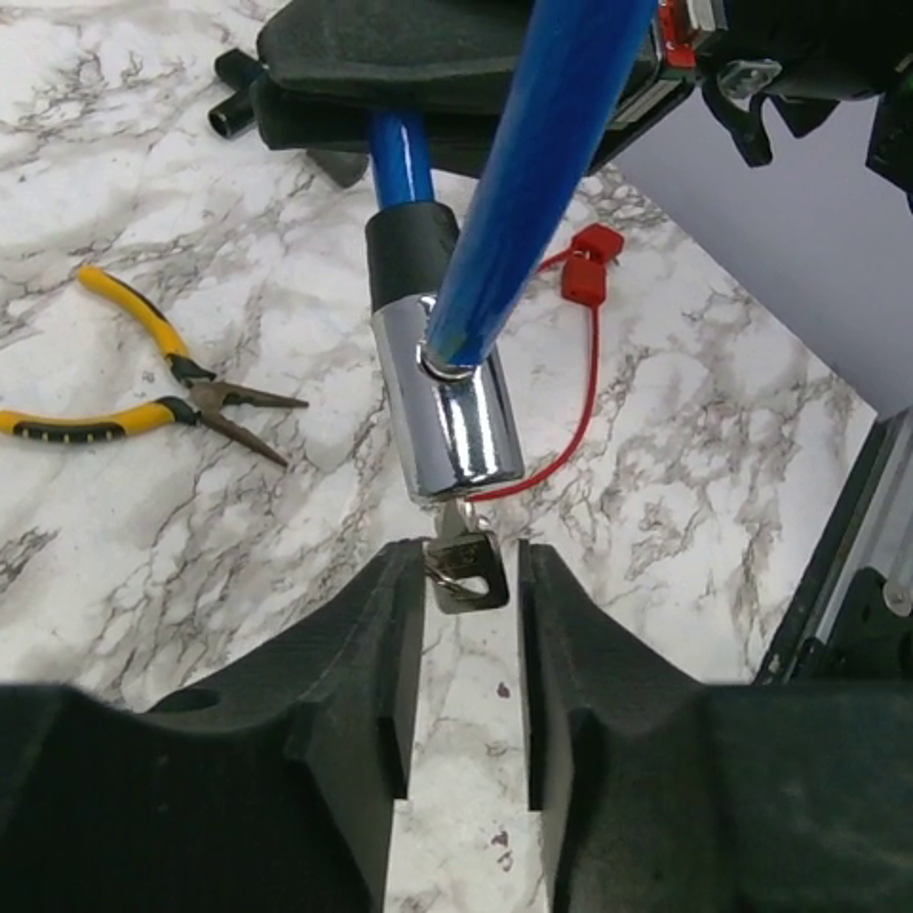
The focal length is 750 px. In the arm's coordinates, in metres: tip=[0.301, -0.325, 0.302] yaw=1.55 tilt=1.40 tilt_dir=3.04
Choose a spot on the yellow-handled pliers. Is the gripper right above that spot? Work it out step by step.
Yellow-handled pliers: at (208, 394)
Where the gripper would land: (470, 560)
Gap right in the picture ~ -0.067 m
Gap up in the picture ~ 0.190 m
Picture right, in the arm's axes = (cos(yaw), sin(yaw)) = (cos(1.55), sin(1.55)) = (0.021, 1.000)
Picture up, in the arm's axes = (-sin(yaw), cos(yaw)) = (-1.000, 0.021)
Move = gap right * picture right + gap up * picture up = -0.067 * (0.021, 1.000) + 0.190 * (-1.000, 0.021) = (-0.191, -0.063) m
Target = tip + move = (0.301, -0.325) + (-0.191, -0.063) = (0.110, -0.388) m
Length of the move = sqrt((-0.191)**2 + (-0.063)**2) = 0.201 m
Lined up (within 0.02 m)? 0.201 >= 0.02, so no
